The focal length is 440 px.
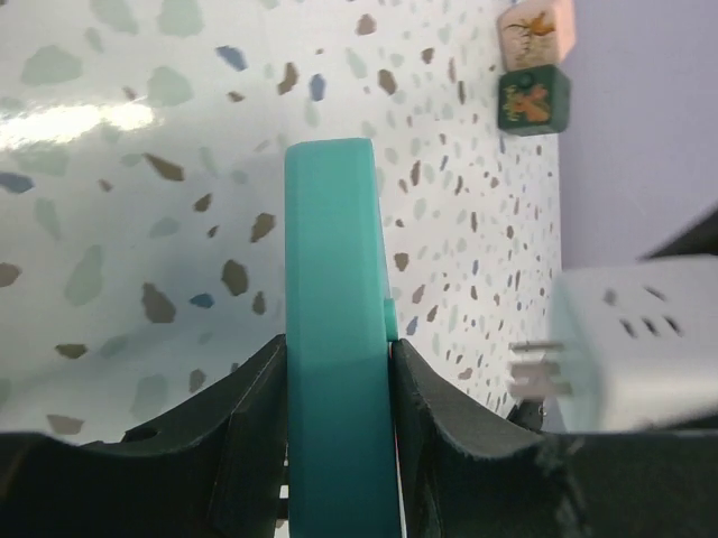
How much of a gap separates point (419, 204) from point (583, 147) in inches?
16.71

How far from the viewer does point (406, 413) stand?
0.315ft

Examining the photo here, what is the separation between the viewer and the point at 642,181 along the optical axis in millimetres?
614

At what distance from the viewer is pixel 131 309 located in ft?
0.590

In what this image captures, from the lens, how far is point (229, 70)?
0.205 metres

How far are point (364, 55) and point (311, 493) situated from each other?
0.849 ft

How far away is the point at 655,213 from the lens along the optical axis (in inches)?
24.46

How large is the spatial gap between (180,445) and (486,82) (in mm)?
442

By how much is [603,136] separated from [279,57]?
0.555 metres

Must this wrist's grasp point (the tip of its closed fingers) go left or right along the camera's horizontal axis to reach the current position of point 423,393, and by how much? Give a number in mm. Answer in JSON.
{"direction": "right", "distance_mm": 20}

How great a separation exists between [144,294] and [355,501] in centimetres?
12.6

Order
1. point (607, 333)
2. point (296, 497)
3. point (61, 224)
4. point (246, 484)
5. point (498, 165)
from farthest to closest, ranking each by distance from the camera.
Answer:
1. point (498, 165)
2. point (61, 224)
3. point (607, 333)
4. point (296, 497)
5. point (246, 484)

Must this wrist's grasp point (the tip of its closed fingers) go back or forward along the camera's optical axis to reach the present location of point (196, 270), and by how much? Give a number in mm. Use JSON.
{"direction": "forward", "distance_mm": 53}

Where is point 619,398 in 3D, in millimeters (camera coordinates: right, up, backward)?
(76, -38, -129)

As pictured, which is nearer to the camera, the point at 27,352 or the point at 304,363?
the point at 304,363

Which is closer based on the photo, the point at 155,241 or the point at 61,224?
the point at 61,224

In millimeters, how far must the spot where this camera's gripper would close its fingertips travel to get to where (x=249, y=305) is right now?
94

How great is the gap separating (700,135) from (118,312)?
685 mm

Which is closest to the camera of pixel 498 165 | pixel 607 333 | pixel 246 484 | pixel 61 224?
pixel 246 484

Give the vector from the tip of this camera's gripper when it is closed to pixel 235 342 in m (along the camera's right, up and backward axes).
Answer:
(-0.058, -0.011, -0.073)

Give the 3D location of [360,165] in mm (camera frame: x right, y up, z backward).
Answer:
(-2, 36, -146)

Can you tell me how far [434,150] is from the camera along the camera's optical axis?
1.175 ft

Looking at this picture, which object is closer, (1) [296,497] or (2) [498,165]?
(1) [296,497]

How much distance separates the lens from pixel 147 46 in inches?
6.91

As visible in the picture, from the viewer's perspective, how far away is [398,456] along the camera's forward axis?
0.372ft

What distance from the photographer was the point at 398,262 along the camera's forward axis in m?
0.331

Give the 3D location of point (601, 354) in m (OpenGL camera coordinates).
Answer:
(0.072, -0.025, -0.132)
